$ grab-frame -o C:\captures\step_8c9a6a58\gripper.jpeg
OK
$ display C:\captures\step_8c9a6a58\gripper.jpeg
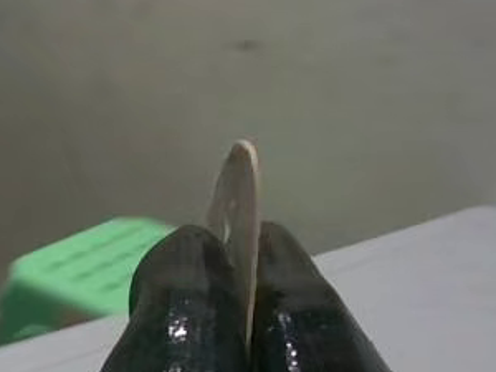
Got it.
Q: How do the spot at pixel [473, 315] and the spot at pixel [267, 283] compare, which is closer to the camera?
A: spot at pixel [267, 283]
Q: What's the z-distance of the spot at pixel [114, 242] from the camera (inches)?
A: 33.6
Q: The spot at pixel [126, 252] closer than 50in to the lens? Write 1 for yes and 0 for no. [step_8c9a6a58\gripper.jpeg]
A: 1
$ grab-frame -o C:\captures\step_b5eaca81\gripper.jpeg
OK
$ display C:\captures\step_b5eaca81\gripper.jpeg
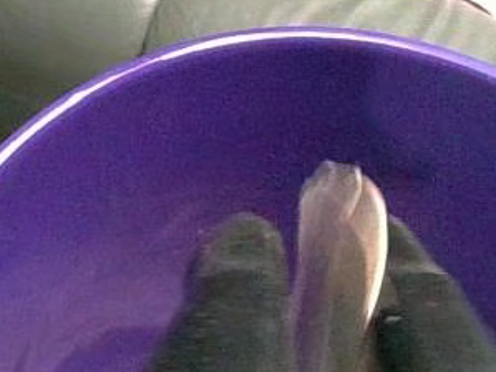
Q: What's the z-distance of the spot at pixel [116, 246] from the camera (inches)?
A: 11.7
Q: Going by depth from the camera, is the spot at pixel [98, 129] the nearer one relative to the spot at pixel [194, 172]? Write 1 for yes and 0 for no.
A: 1
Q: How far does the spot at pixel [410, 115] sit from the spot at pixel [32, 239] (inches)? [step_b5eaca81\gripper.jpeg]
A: 6.3
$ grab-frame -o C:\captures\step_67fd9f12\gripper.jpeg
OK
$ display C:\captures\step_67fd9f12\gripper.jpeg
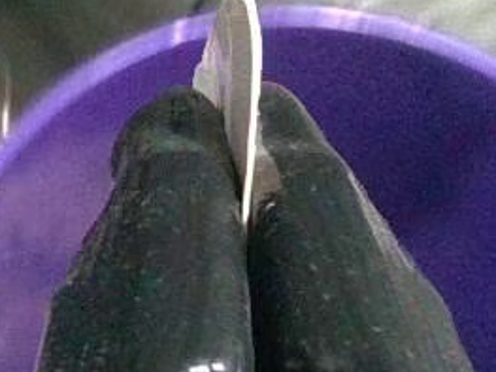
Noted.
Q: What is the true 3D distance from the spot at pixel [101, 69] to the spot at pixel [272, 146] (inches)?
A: 7.7
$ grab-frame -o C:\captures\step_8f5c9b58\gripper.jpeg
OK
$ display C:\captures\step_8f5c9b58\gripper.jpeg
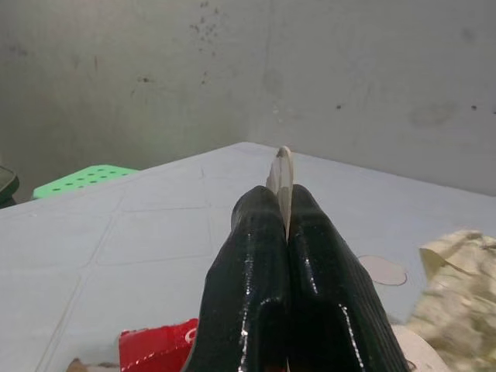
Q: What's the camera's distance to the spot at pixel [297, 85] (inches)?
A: 32.2
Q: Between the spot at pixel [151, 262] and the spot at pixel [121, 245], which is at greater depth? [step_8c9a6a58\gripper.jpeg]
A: spot at pixel [121, 245]
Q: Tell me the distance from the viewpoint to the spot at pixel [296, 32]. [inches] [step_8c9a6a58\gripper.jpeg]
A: 35.5
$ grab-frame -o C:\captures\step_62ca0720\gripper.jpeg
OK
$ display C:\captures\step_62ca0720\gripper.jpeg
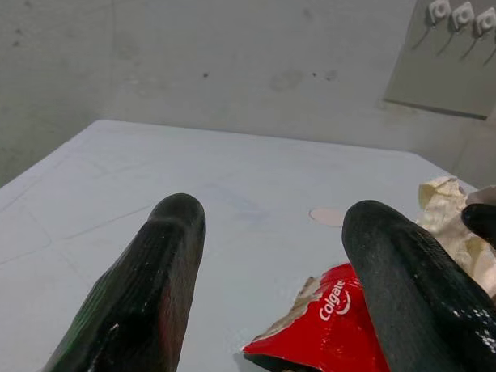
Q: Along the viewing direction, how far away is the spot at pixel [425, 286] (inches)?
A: 2.5
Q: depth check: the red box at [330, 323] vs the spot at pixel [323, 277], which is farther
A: spot at pixel [323, 277]
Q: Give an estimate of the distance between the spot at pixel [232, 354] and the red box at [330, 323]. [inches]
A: 2.7
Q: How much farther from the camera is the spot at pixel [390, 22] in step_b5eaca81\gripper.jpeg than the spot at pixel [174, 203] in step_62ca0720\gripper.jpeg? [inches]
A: 15.8
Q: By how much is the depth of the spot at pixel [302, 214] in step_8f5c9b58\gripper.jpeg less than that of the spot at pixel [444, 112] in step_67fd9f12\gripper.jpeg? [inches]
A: 10.1
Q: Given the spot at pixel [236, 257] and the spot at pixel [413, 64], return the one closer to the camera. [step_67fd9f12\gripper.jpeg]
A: spot at pixel [236, 257]
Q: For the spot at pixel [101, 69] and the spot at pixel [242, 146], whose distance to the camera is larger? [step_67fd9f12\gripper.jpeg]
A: spot at pixel [101, 69]
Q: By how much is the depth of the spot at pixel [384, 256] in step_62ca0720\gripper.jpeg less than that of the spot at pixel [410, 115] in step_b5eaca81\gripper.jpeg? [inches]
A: 8.2
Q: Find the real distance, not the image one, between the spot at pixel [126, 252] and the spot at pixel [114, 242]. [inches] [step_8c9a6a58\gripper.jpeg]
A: 1.1
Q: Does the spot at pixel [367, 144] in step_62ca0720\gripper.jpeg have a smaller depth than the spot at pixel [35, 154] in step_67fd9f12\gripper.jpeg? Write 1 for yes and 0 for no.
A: 0
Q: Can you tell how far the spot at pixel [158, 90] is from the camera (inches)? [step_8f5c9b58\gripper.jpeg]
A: 36.6
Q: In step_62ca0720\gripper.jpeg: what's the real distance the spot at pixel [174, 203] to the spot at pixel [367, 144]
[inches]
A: 33.5
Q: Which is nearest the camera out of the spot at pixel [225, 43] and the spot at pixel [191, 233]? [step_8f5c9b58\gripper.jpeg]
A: spot at pixel [191, 233]
